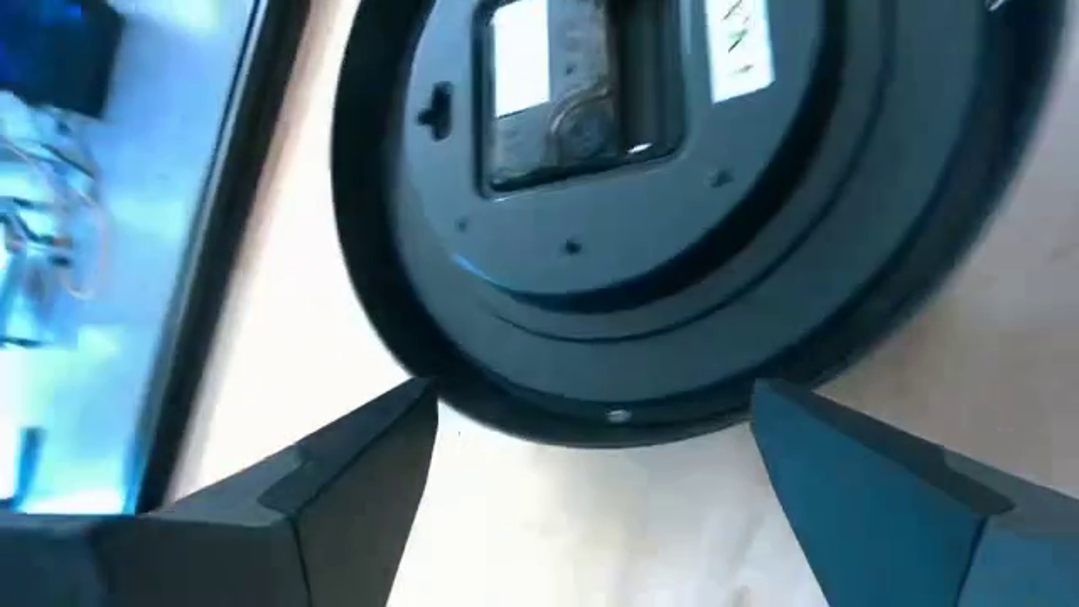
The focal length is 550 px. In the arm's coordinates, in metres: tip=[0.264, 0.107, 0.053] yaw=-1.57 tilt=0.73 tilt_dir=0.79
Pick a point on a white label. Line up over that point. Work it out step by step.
White label: pixel (739, 36)
Going straight down, the gripper lands at: (665, 398)
Offset right in the image ≈ 0.028 m
Offset up in the image ≈ 0.082 m
Image right, in the arm's axes = (cos(yaw), sin(yaw)) = (cos(-1.57), sin(-1.57)) = (0.001, -1.000)
Image up, in the arm's axes = (-sin(yaw), cos(yaw)) = (1.000, 0.001)
Move = offset right · image right + offset up · image up = 0.028 · (0.001, -1.000) + 0.082 · (1.000, 0.001) = (0.082, -0.028) m
Target = tip + move = (0.264, 0.107) + (0.082, -0.028) = (0.346, 0.079) m
Length of the move = √(0.082² + (-0.028)²) = 0.087 m
Lined up to begin with (within 0.02 m)? 0.087 ≥ 0.02, so no
